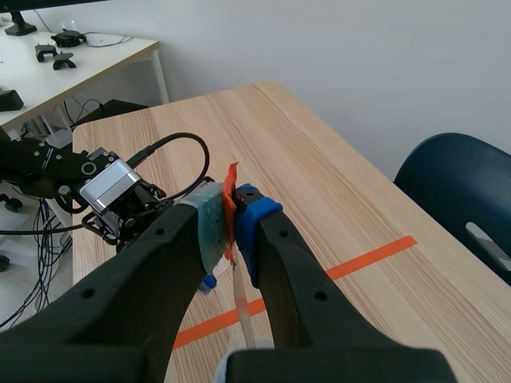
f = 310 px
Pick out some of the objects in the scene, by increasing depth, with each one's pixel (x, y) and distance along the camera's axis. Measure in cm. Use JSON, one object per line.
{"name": "dark blue chair", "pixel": [458, 179], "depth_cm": 60.3}
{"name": "black plastic device", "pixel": [9, 100], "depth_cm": 89.2}
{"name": "white desk", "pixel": [41, 88], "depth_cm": 101.2}
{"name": "black plastic device", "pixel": [62, 59], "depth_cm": 111.6}
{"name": "black plastic device", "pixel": [41, 50], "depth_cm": 118.0}
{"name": "black plastic device", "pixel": [66, 38], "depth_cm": 126.2}

